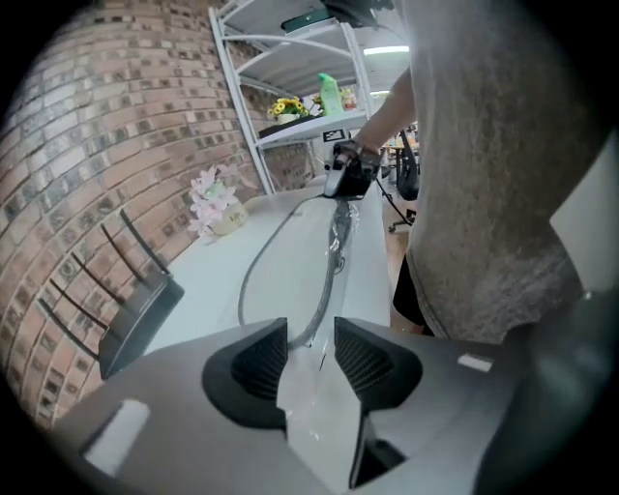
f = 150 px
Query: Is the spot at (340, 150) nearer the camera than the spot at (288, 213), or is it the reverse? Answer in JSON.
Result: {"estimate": "spot at (340, 150)"}
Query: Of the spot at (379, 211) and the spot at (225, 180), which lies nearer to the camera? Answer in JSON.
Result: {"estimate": "spot at (379, 211)"}
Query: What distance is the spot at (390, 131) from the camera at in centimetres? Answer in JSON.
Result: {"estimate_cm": 27.1}
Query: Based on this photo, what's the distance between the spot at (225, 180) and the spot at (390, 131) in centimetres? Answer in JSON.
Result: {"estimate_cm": 44.9}
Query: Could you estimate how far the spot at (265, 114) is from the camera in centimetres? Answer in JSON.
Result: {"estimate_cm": 75.7}
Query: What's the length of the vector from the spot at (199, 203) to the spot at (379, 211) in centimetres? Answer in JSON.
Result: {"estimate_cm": 46.2}
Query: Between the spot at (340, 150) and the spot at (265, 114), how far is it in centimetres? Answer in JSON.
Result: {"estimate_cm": 88.4}
